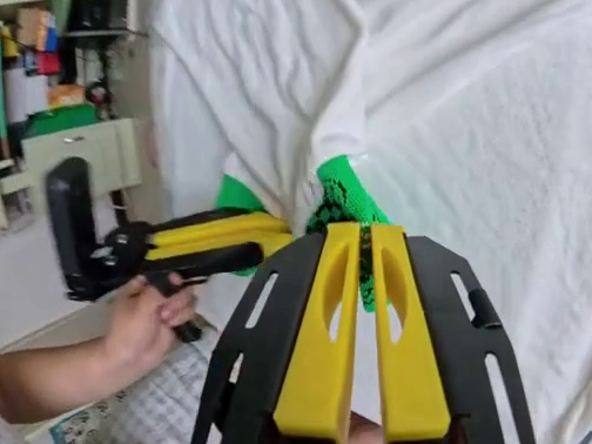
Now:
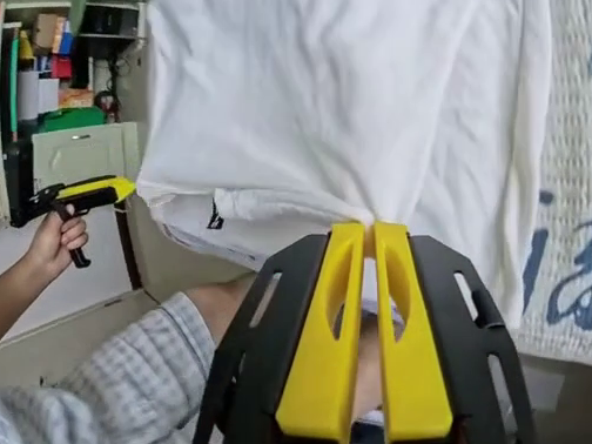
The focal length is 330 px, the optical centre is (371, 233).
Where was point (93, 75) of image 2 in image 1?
[82, 69]
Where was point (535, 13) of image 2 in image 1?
out of view
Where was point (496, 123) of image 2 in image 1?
[582, 368]
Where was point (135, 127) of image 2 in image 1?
[131, 125]
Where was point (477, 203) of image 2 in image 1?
[547, 415]
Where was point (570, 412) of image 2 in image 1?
hidden
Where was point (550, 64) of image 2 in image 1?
out of view
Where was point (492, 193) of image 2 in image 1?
[561, 410]
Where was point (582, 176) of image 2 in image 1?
out of view
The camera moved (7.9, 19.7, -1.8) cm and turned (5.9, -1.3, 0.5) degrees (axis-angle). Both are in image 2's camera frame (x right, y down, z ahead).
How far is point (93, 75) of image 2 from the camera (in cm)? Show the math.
In image 1: (82, 69)
Lens distortion: too large to triangulate
Depth by eye ≈ 166.2 cm
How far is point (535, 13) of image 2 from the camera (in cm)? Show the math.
In image 1: out of view, so can't triangulate
Depth by eye ≈ 17.3 cm
